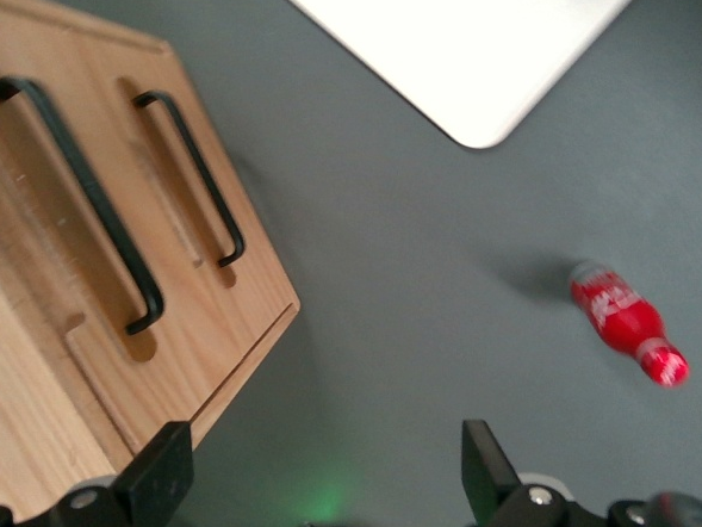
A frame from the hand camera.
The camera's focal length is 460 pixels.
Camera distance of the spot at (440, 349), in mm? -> 563 mm
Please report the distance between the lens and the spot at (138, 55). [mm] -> 448 mm
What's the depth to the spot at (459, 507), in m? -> 0.626 m
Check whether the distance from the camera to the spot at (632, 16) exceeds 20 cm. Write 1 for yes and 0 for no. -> 1
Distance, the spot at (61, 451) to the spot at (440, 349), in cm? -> 41.3 cm
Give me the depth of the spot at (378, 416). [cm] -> 60.8 cm
